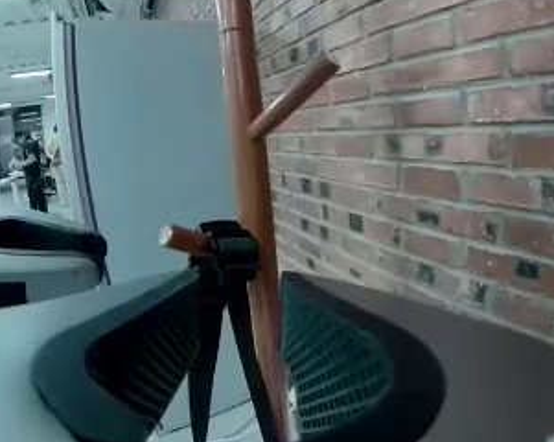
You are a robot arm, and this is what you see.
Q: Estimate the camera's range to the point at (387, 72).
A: 42.9 centimetres
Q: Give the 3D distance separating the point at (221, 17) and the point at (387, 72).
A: 35.5 centimetres
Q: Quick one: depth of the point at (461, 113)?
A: 35.3 centimetres
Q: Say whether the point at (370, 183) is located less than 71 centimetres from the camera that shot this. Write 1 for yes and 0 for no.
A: 1
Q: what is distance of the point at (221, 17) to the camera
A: 18.8 centimetres
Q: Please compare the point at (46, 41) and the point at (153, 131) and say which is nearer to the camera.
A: the point at (153, 131)
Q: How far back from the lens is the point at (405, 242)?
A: 52.1 centimetres
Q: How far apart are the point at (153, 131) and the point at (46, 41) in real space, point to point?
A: 424.1 centimetres
